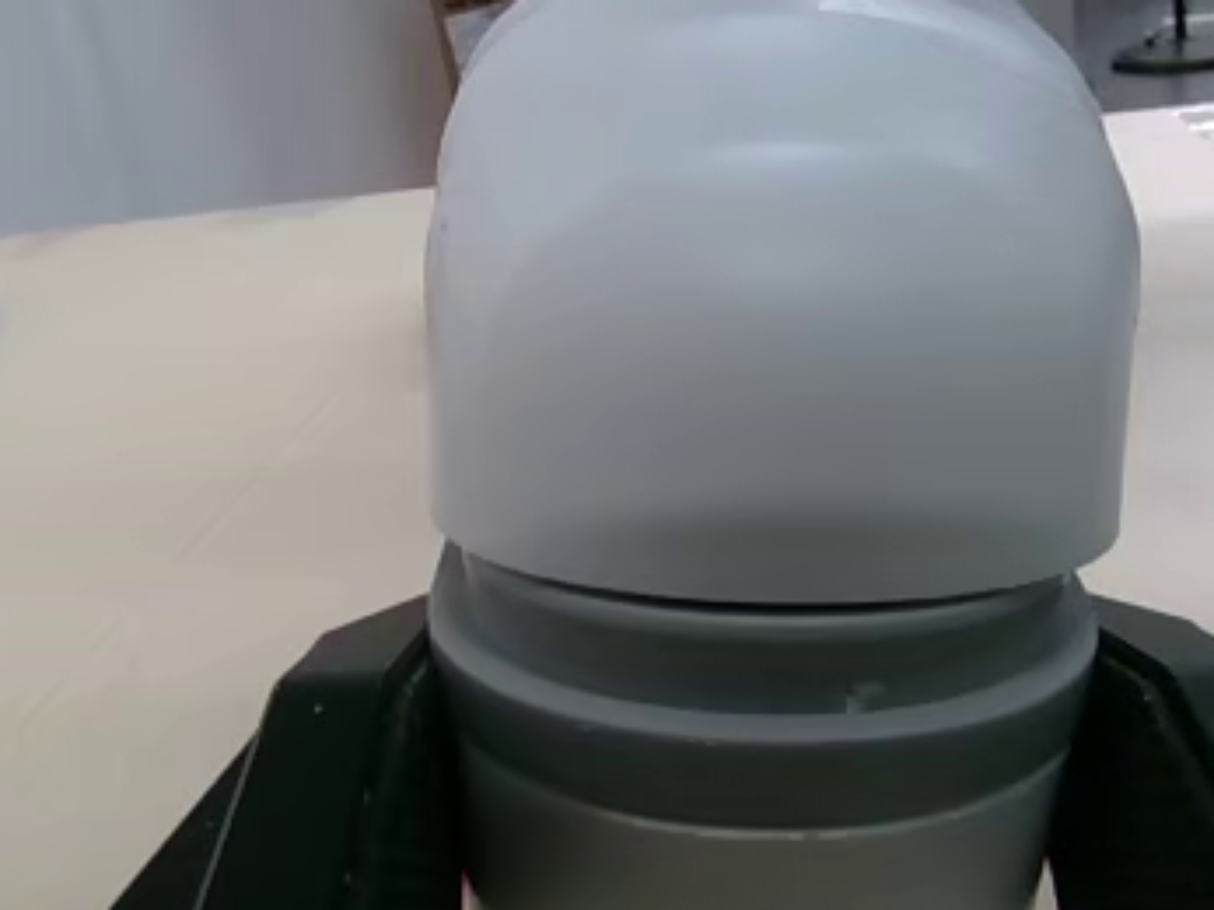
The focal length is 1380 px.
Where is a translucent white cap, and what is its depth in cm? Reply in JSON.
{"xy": [781, 243], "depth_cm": 6.7}
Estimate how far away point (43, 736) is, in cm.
23.5
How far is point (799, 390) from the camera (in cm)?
6.7
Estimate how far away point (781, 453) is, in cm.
6.8
